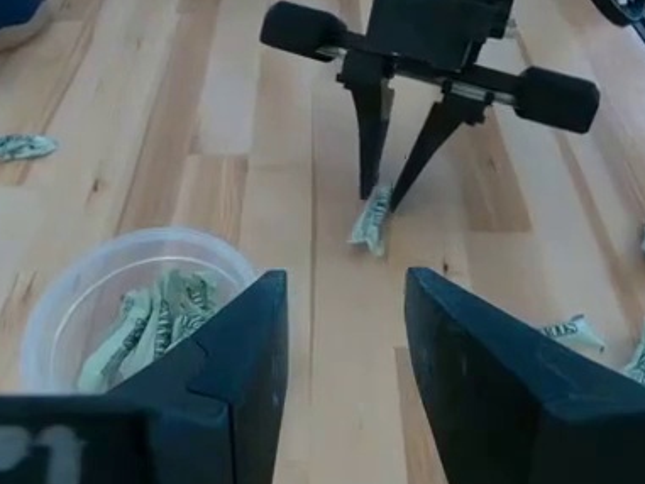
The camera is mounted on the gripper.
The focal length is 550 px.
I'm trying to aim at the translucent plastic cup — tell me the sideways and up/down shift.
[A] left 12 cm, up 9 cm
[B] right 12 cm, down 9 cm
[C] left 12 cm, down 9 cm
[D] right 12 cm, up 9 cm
[C] left 12 cm, down 9 cm
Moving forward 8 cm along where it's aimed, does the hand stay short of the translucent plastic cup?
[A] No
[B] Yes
[B] Yes
